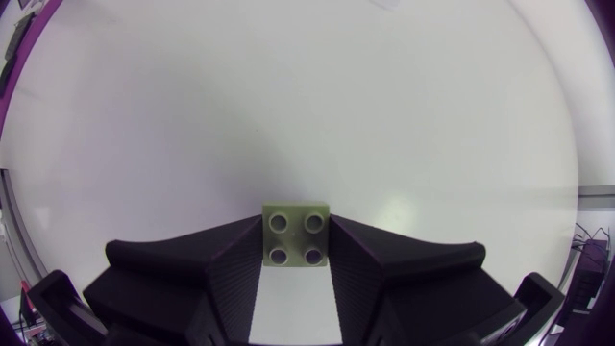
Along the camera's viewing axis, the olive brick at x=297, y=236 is 9.8 cm out.
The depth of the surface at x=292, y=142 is 13.4 cm.
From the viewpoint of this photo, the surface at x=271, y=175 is 13.1 cm away.
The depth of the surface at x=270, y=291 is 12.4 cm.
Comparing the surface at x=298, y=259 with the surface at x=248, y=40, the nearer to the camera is the surface at x=298, y=259.
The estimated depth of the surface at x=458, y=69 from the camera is 15.3 cm.
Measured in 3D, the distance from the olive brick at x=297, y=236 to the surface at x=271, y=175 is 4.6 cm.
